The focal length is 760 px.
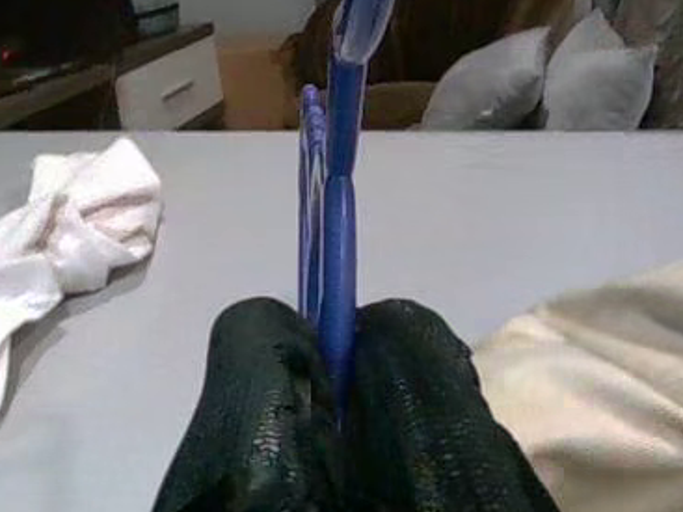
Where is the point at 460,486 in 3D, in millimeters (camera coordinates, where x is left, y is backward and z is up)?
(-10, -64, -19)

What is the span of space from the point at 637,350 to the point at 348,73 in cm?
20.0

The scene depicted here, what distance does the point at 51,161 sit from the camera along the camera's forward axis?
1.970ft

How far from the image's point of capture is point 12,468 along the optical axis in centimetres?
30.1

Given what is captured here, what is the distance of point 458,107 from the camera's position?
4.274 feet

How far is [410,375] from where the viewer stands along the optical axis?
0.262 ft

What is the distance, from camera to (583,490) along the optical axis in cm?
18.4

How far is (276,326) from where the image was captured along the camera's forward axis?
0.277 ft

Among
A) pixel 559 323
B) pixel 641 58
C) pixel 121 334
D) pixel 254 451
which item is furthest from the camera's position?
pixel 641 58

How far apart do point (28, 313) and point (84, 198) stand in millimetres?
146

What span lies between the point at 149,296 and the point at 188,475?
379 millimetres

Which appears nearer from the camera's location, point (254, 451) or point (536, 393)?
point (254, 451)

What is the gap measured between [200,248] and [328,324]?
0.405m

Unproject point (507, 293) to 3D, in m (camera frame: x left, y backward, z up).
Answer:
(-0.084, -0.405, -0.020)

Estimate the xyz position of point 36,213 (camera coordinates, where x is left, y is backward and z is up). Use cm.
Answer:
(17.3, -41.3, 2.4)

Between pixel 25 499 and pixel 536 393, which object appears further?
pixel 25 499

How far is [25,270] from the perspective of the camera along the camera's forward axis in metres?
0.387

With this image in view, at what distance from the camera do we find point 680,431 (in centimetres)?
18.5

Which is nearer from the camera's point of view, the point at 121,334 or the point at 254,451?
the point at 254,451

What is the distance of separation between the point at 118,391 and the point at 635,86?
1048mm

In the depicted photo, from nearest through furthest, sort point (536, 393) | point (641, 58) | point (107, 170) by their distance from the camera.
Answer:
point (536, 393)
point (107, 170)
point (641, 58)

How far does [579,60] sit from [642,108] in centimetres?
13.7

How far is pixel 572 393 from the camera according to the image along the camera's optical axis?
0.190 meters
